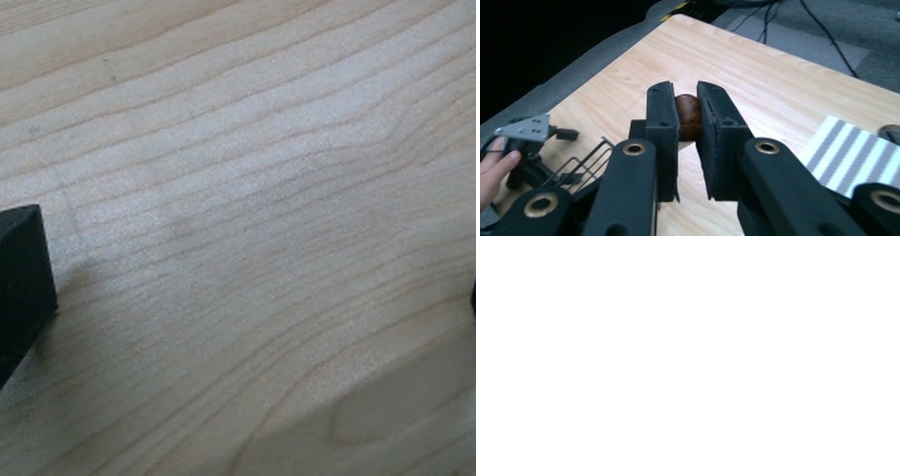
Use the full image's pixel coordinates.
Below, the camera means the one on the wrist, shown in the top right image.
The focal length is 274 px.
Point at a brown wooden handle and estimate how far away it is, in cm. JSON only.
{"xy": [688, 117], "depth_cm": 9.7}
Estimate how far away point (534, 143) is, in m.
0.451
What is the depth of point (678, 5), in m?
1.853
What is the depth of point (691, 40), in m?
0.662
